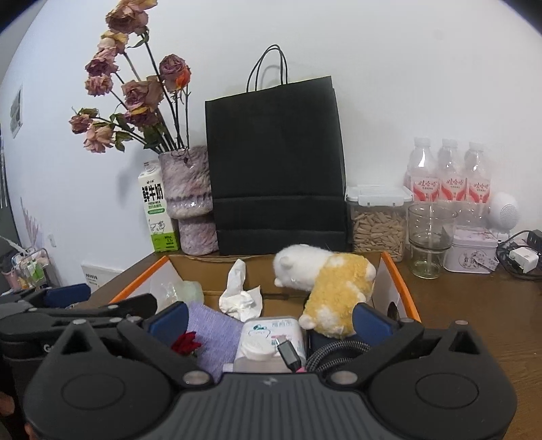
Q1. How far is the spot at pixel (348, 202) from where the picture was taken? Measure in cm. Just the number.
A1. 40.6

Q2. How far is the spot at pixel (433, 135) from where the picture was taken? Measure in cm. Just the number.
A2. 39.8

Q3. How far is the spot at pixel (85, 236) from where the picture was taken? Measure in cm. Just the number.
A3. 93.1

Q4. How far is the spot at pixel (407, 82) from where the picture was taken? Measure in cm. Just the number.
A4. 37.3

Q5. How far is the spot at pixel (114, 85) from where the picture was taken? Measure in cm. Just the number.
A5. 58.4

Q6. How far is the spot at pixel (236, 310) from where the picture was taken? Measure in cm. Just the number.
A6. 32.9

